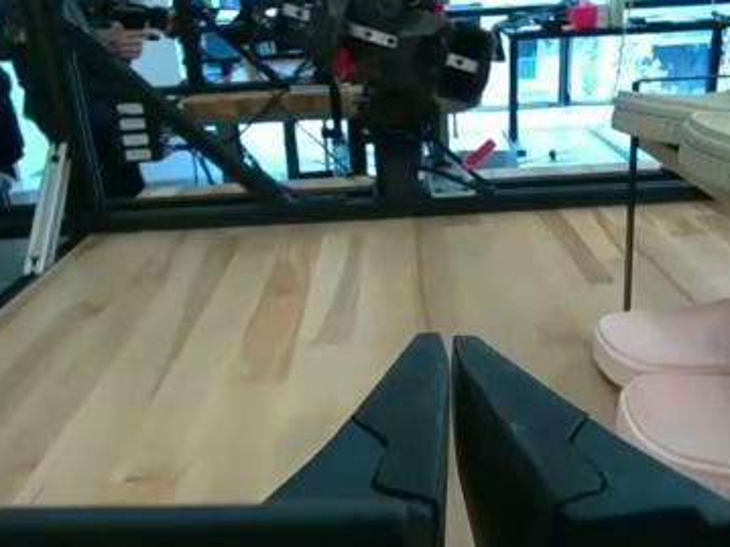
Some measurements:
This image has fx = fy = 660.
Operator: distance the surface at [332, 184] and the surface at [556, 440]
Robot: approx 77.8 cm
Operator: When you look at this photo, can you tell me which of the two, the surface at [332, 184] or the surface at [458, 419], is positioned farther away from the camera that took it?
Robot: The farther one is the surface at [332, 184].
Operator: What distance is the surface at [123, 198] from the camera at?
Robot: Around 83.6 cm.
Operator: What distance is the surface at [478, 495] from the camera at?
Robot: About 8.6 cm from the camera.
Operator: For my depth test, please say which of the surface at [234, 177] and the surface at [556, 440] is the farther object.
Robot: The more distant is the surface at [234, 177].
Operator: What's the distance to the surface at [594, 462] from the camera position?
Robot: That's 6.4 cm.
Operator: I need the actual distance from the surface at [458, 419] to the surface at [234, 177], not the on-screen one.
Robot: Looks like 70.9 cm.
